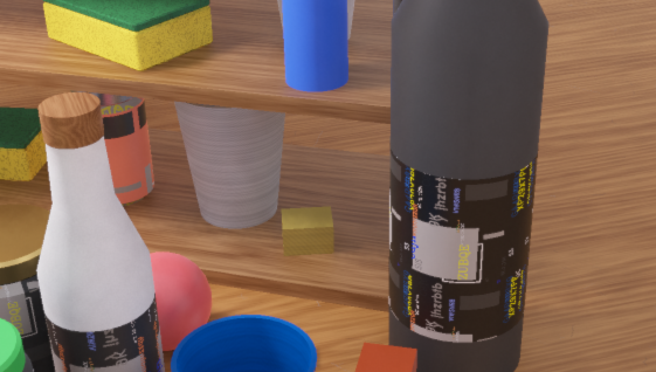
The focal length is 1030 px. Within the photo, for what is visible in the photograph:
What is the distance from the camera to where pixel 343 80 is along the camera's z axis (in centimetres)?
68.5

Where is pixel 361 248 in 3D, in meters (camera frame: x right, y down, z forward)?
(0.026, 0.048, 0.786)

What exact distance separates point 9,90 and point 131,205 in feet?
1.062

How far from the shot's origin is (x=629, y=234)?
818mm

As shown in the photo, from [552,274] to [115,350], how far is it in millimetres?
363

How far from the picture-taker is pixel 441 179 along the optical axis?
0.586 m

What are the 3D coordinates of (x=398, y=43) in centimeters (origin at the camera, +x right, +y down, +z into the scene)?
(3.9, -7.9, 57.2)

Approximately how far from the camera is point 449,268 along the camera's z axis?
0.614 meters

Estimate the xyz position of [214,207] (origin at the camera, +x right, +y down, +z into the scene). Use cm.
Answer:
(-8.9, 1.7, 80.7)

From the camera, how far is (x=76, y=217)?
0.514 metres

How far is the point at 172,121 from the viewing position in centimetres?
101.8

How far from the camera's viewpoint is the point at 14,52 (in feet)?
2.477

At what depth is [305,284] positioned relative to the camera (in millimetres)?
745

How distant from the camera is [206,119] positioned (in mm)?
757

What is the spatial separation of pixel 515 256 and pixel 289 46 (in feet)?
0.652
